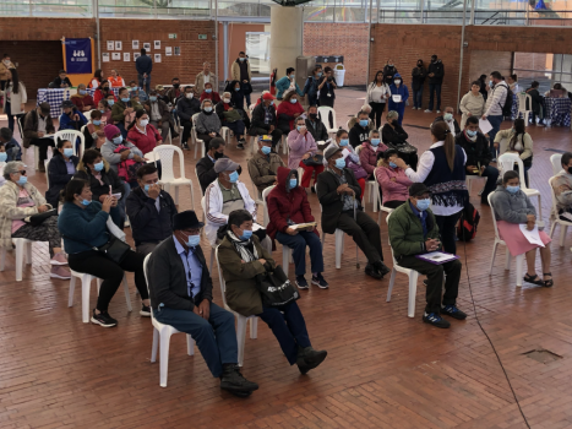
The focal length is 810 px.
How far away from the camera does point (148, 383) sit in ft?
22.6

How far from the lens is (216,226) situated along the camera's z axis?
9114mm

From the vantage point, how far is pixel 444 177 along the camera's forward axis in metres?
9.29

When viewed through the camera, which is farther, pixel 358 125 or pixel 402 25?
pixel 402 25

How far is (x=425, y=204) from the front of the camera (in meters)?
8.38

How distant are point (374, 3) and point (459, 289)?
24.1 m

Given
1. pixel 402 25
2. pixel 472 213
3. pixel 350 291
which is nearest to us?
pixel 350 291

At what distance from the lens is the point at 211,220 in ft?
29.8

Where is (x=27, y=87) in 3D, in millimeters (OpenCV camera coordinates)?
(-9557, -4695, 30381)

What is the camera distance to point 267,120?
1727cm

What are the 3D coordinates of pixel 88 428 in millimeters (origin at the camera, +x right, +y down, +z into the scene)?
(-1473, 1599, 6115)

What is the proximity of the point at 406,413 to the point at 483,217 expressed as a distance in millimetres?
7115

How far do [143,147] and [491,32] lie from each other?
16.4 metres

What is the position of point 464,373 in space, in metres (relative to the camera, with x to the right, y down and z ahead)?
(1.59, 1.41, 7.14)

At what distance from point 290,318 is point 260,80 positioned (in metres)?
30.3

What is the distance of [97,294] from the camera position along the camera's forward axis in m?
9.13

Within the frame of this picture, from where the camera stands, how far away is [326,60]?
37.5m

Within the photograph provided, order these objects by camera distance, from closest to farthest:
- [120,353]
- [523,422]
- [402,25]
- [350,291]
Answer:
[523,422] → [120,353] → [350,291] → [402,25]

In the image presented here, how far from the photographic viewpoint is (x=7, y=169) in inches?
378

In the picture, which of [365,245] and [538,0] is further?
[538,0]

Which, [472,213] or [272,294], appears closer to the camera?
[272,294]

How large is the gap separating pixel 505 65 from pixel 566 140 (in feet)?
23.3

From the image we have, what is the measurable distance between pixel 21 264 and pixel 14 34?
68.2ft
